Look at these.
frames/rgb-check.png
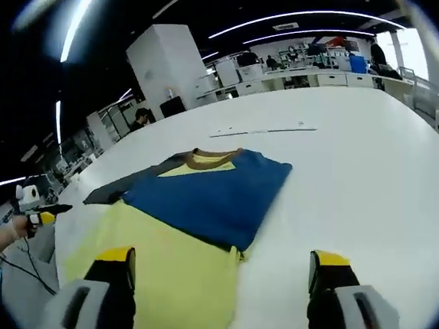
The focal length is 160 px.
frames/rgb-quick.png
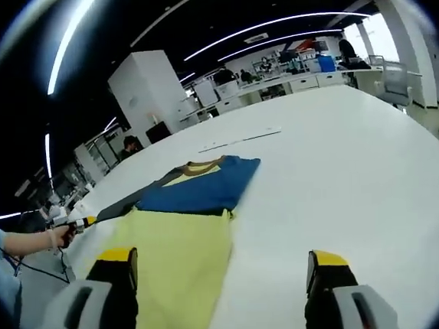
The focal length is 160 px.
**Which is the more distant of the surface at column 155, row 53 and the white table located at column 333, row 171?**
surface at column 155, row 53

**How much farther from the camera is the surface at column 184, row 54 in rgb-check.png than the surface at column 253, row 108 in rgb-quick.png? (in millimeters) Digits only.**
1496

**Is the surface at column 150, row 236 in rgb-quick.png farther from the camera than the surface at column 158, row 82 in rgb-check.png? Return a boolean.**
False

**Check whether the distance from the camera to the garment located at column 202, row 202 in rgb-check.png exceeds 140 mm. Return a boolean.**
True

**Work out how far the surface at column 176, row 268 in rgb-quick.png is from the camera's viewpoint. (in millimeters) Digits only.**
177

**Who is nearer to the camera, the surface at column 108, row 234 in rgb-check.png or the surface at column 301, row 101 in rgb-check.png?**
surface at column 108, row 234 in rgb-check.png

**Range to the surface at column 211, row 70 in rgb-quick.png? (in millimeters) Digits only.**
5355

